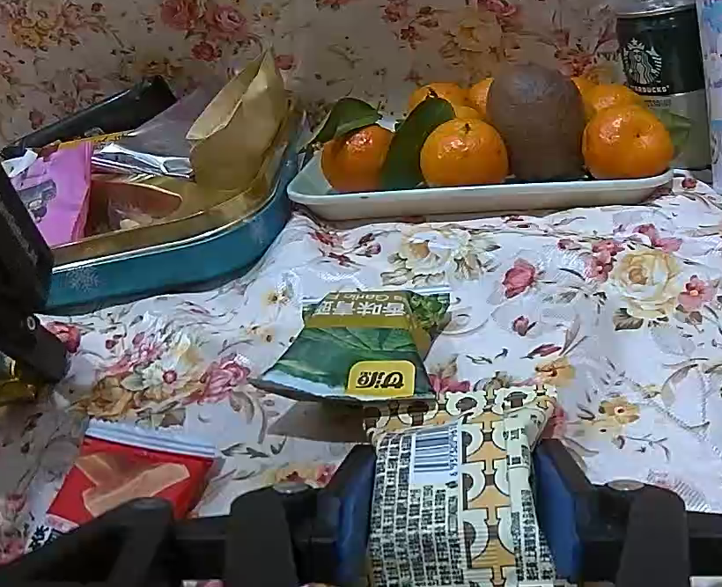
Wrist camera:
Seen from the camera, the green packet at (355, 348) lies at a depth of 0.20 meters.
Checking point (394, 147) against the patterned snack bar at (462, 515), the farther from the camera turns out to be point (394, 147).
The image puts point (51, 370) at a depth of 0.24 meters.
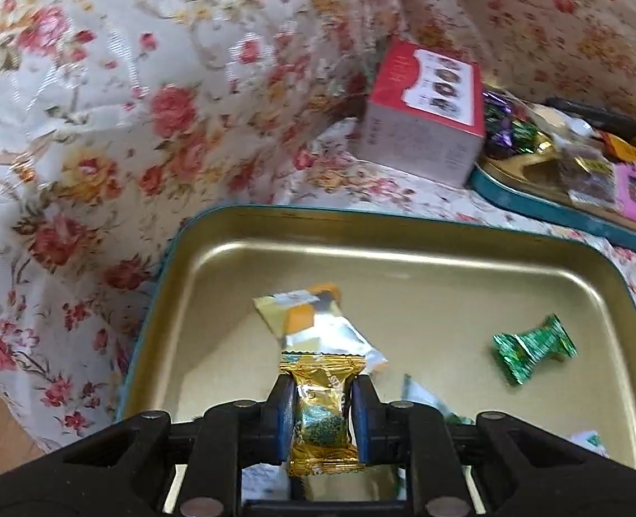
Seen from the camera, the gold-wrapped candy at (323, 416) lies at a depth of 0.14 meters.
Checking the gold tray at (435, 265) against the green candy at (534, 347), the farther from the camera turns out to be the gold tray.
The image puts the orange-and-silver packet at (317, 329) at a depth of 0.23 meters.
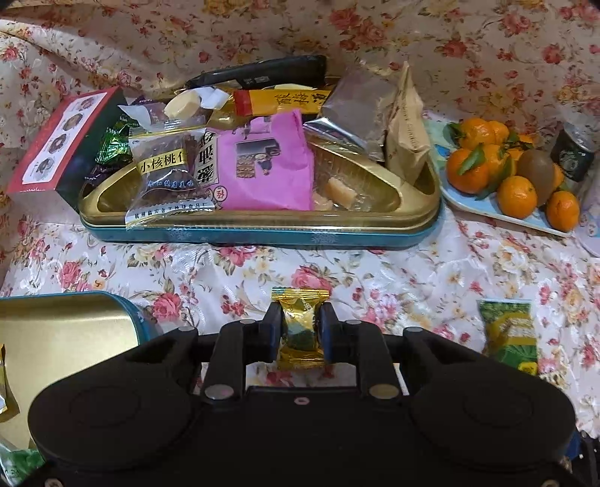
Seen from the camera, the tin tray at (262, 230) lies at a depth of 0.18 meters.
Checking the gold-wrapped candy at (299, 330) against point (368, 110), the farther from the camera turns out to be point (368, 110).
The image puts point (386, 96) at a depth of 0.23 meters.
